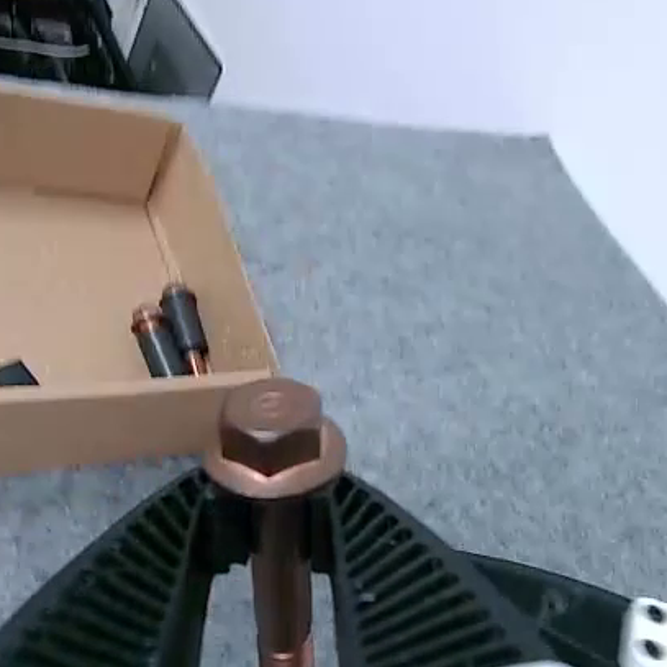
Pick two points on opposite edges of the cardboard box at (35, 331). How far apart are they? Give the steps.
Real span ≈ 17.9 cm
Endpoints: (35, 94), (35, 467)
Span in pixels = 467 - 94 = 373 px
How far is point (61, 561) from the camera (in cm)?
31.3
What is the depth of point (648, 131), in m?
0.60
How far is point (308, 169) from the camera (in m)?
0.56
